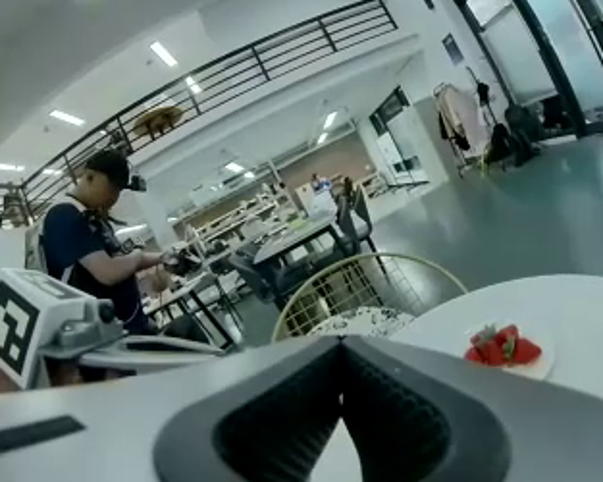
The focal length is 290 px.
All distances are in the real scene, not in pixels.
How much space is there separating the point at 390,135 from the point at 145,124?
4.435 m

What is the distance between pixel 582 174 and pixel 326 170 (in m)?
4.029

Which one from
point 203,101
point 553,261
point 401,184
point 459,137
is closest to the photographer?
point 553,261

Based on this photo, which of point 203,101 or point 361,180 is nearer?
point 203,101

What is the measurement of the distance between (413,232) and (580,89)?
109.34 inches

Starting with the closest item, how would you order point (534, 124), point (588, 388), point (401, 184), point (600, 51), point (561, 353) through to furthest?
point (588, 388) < point (561, 353) < point (600, 51) < point (534, 124) < point (401, 184)

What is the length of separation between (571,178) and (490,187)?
1102 millimetres

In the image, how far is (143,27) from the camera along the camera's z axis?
3.909 meters

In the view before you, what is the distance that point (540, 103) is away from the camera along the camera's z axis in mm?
2853

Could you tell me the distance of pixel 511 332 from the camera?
1.090ft

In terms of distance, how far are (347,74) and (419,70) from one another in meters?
1.399

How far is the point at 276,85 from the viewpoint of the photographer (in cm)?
420.7

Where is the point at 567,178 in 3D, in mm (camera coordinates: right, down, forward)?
(2561, -536, 2078)

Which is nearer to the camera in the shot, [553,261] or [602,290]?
[602,290]

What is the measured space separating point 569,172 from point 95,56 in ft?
22.902

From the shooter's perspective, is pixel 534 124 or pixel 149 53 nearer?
pixel 534 124

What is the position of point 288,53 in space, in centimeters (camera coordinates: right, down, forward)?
(-30.6, -310.0, 426.3)

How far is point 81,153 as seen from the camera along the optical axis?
4552mm

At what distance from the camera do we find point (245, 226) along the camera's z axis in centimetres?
464.1

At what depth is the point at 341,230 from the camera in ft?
6.558

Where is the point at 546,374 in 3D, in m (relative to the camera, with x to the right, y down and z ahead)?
(0.280, 0.172, 0.264)

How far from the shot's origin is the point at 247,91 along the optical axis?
424.0 centimetres

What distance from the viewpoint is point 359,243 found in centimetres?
200.1
